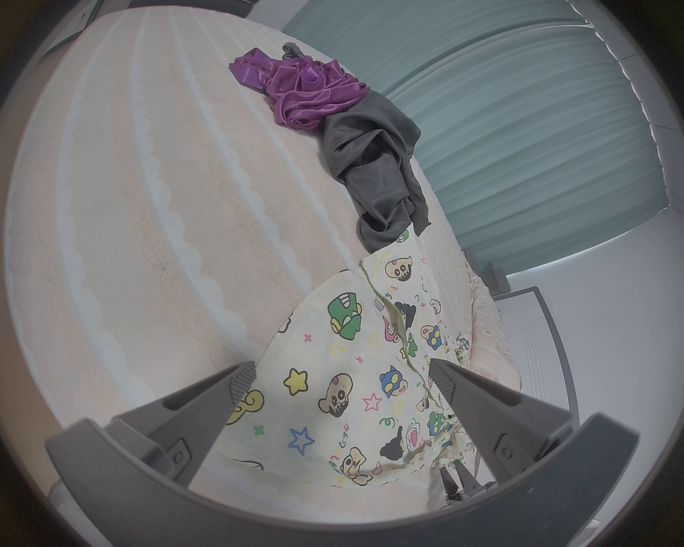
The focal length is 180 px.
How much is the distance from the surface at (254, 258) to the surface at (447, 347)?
roughly 38.8 cm
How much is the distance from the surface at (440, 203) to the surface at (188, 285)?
roughly 160.2 cm
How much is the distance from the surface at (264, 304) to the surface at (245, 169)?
roughly 13.5 cm
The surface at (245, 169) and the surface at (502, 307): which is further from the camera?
the surface at (502, 307)
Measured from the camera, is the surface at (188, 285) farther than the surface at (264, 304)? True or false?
false
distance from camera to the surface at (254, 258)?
roughly 14.5 cm
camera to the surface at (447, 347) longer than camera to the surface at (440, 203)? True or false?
false
